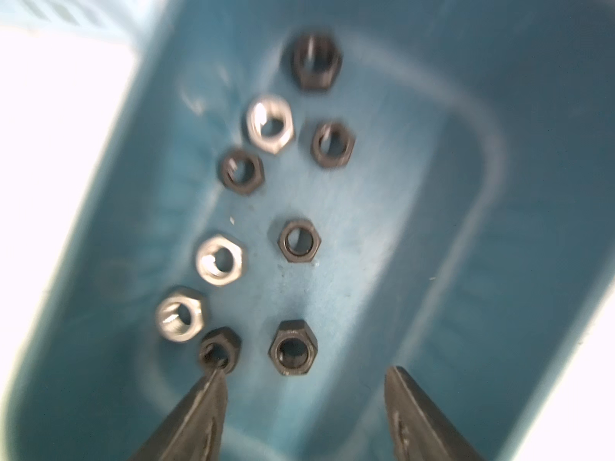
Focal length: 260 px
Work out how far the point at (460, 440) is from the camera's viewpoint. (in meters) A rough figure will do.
0.06 meters, roughly.
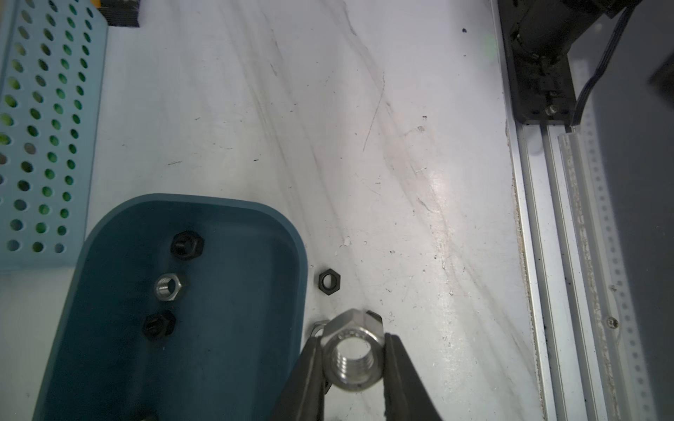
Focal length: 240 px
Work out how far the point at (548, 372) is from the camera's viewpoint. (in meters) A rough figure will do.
0.23 meters, roughly.
